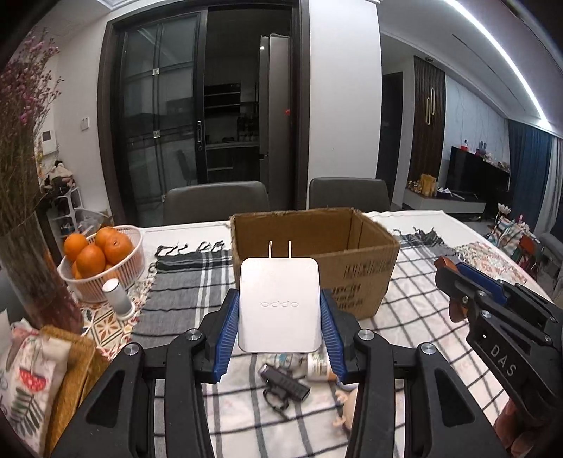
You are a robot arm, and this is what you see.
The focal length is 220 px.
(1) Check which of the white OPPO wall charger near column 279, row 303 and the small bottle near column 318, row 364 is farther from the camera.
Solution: Farther: the small bottle
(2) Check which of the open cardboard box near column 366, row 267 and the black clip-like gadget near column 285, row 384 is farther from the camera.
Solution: Farther: the open cardboard box
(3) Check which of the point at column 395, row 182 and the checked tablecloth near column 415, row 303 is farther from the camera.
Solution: Farther: the point at column 395, row 182
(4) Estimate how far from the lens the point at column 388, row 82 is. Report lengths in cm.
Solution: Maybe 231.0 centimetres.
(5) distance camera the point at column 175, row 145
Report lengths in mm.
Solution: Close to 1324 millimetres.
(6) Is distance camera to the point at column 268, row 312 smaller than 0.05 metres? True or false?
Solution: false
